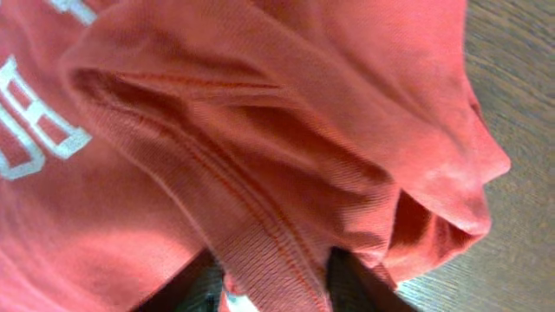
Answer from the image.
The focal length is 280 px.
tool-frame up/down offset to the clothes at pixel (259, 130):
up by 0.04 m
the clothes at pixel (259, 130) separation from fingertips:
0.04 m
